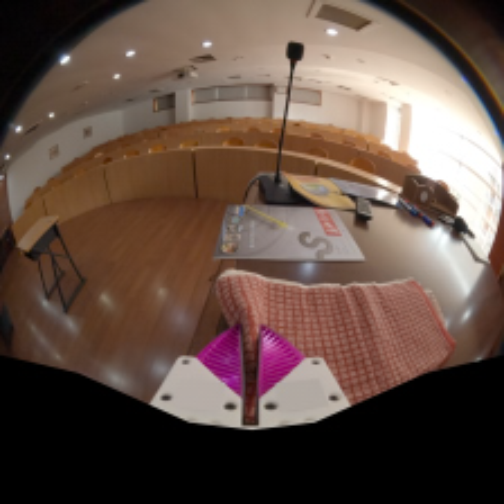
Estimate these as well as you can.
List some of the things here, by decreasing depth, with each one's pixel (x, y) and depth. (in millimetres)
- black desk microphone: [273, 187], 531 mm
- black remote control: [363, 208], 486 mm
- gray magazine: [246, 230], 401 mm

